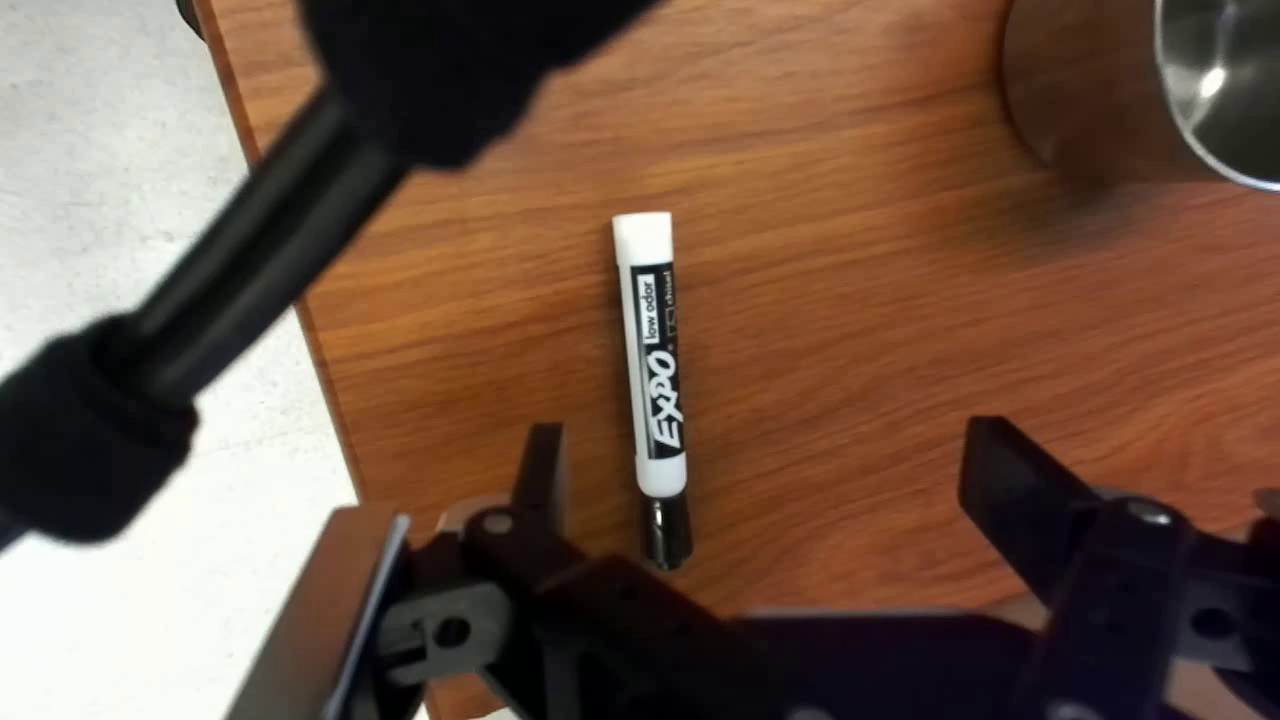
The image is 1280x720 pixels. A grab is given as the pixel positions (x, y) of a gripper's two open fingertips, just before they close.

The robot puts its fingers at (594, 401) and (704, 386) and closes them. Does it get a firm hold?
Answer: Yes

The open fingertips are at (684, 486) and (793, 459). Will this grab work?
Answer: No

